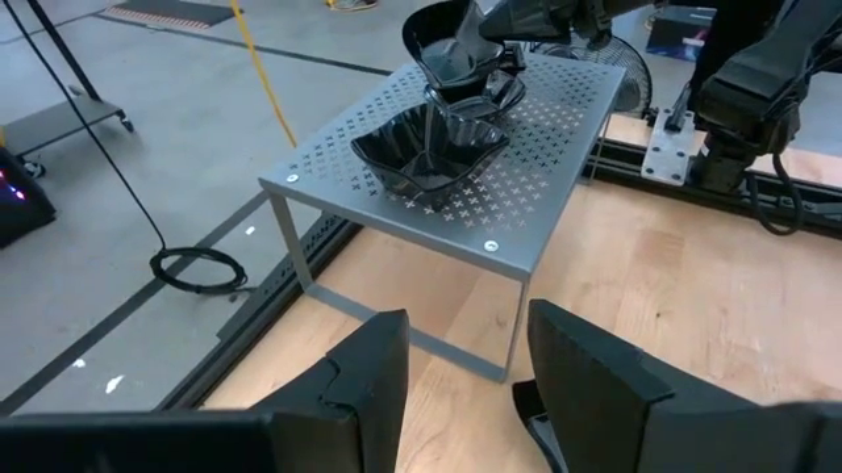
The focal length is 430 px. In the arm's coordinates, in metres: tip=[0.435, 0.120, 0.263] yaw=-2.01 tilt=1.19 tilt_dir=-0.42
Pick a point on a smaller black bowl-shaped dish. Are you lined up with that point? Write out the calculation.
Smaller black bowl-shaped dish: at (422, 163)
Spot straight below the gripper: below the image
Gap right in the image ≈ -0.015 m
Gap up in the image ≈ 0.230 m
Image right, in the arm's axes = (cos(yaw), sin(yaw)) = (cos(-2.01), sin(-2.01)) = (-0.425, -0.905)
Image up, in the arm's axes = (-sin(yaw), cos(yaw)) = (0.905, -0.425)
Move = gap right × image right + gap up × image up = -0.015 × (-0.425, -0.905) + 0.230 × (0.905, -0.425) = (0.215, -0.084) m
Goal = tip + move = (0.435, 0.120) + (0.215, -0.084) = (0.650, 0.036) m
Length of the move = √(0.215² + (-0.084)²) = 0.231 m
Lined up (within 0.02 m)? 0.231 ≥ 0.02, so no
